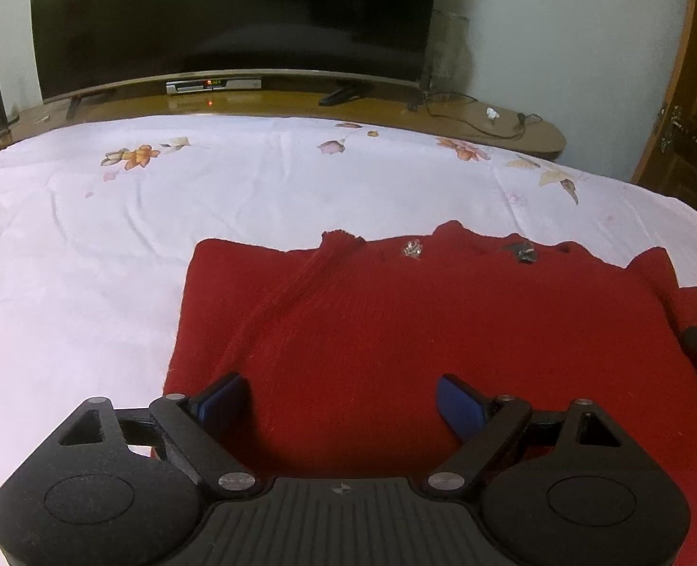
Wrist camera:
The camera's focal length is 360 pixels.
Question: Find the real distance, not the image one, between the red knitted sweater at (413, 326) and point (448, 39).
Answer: It's about 955 millimeters.

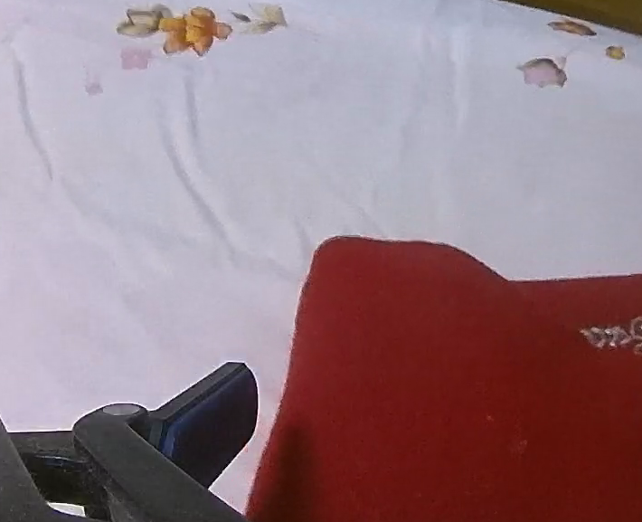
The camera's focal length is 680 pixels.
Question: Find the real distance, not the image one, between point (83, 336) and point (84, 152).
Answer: It's about 109 millimeters.

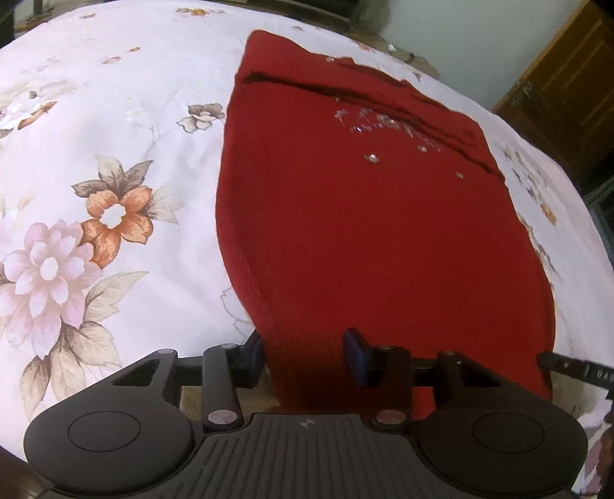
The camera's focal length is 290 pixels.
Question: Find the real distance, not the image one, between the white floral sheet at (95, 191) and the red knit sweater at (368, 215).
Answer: It's about 202 millimeters.

